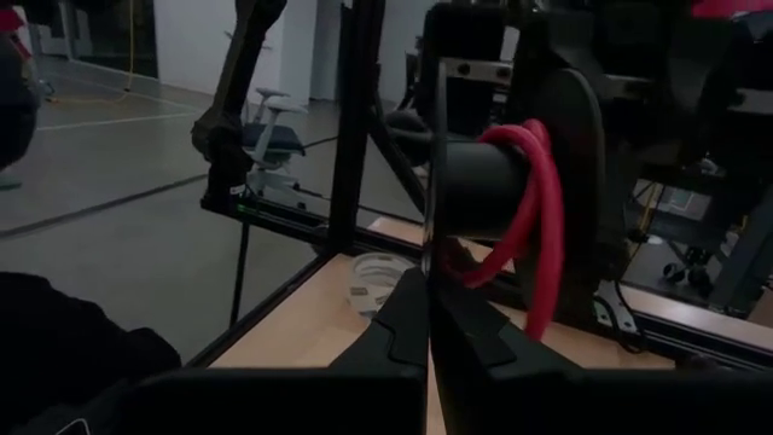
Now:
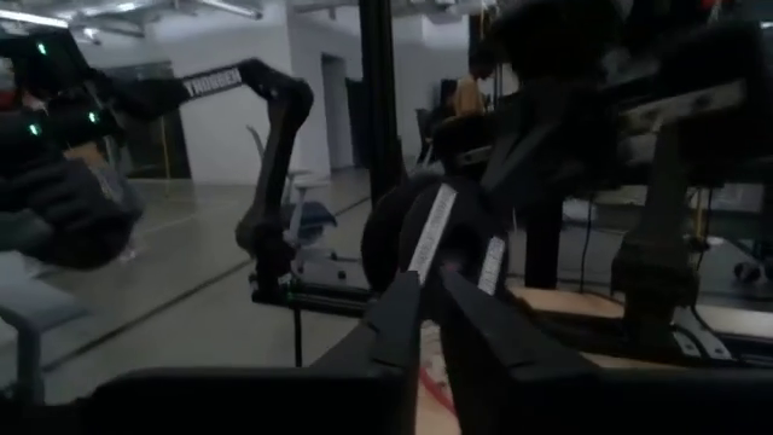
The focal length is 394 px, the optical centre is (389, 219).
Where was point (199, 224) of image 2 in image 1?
[160, 127]
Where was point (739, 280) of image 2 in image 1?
[665, 279]
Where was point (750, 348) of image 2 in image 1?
[653, 326]
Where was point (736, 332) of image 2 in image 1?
[648, 313]
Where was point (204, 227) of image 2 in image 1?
[165, 131]
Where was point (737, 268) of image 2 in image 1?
[666, 268]
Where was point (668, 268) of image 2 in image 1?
[606, 242]
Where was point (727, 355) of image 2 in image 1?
[633, 329]
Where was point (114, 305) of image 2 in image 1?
[53, 192]
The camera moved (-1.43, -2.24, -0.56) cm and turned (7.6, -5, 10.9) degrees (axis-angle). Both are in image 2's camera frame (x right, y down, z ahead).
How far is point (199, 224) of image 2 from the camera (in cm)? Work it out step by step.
In image 1: (160, 127)
Lens distortion: small
Without the rotation = (160, 127) rotated by (-7.6, 5, -10.9) degrees = (199, 222)
Disparity in y = 222 - 224 = -2 px, too small to triangulate
Depth ≈ 414.9 cm
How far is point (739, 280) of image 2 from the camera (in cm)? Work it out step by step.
In image 1: (665, 279)
Lens distortion: small
Without the rotation = (665, 279) rotated by (-7.6, 5, -10.9) degrees = (739, 277)
Disparity in y = 277 - 280 = -3 px, too small to triangulate
Depth ≈ 229.7 cm
